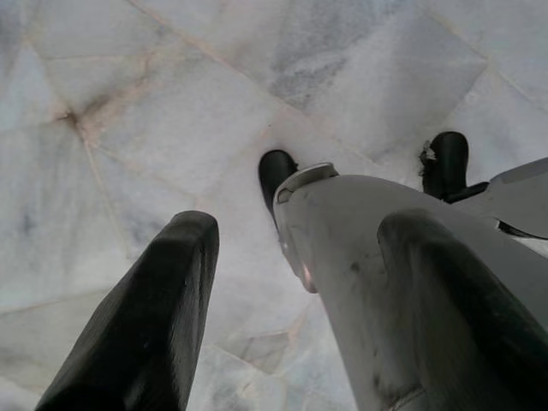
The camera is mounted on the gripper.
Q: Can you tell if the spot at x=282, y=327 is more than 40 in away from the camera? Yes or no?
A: No
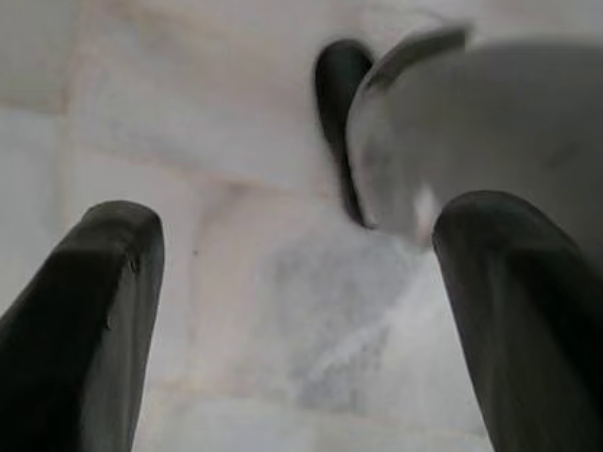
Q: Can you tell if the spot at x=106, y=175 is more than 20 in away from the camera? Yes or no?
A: Yes
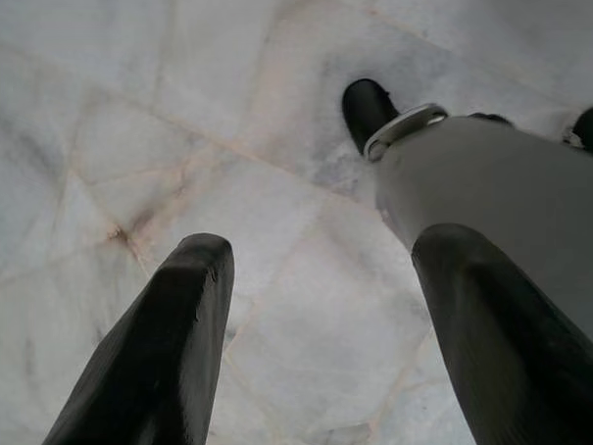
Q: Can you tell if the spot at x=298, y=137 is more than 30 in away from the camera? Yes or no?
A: No
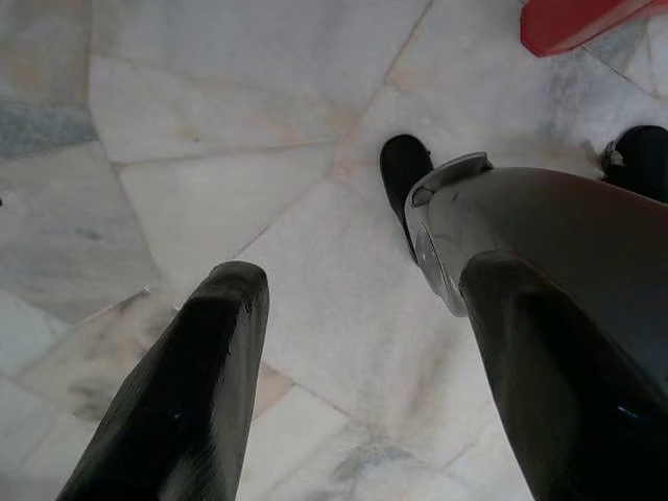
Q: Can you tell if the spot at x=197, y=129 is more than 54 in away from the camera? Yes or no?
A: No
